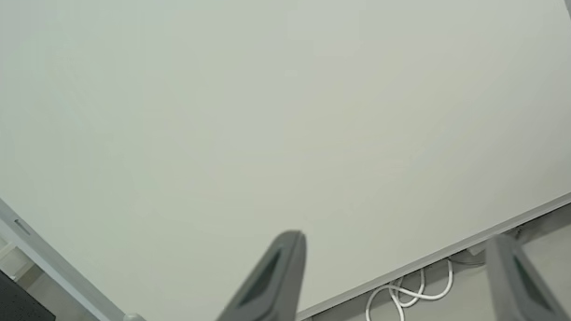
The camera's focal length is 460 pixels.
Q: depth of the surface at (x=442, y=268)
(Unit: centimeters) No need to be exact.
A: 86 cm
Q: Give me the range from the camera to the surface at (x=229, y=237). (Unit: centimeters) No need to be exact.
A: 85 cm
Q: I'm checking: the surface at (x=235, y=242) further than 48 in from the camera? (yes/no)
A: no
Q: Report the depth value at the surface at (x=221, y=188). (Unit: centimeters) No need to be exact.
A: 81 cm
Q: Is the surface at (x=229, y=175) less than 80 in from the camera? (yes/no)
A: yes
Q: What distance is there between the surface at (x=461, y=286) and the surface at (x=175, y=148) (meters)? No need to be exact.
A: 0.55 m
